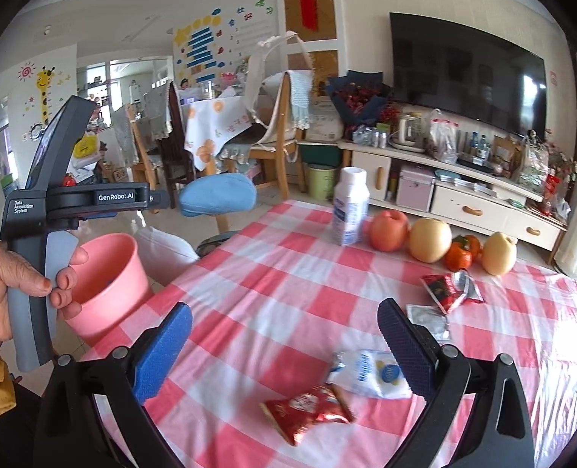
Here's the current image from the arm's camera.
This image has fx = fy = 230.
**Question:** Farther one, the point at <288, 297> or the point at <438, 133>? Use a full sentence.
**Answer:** From the camera's viewpoint, the farther of the point at <288, 297> and the point at <438, 133> is the point at <438, 133>.

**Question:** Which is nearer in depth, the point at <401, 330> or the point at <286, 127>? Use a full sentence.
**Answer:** In the comparison between the point at <401, 330> and the point at <286, 127>, the closer to the camera is the point at <401, 330>.

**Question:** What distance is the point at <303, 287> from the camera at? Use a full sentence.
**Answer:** The distance from the camera to the point at <303, 287> is 32.9 cm.

